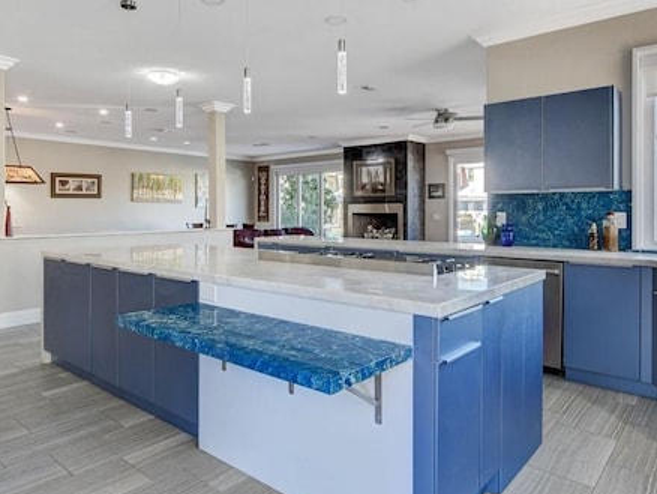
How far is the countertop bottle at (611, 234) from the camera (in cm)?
349.2
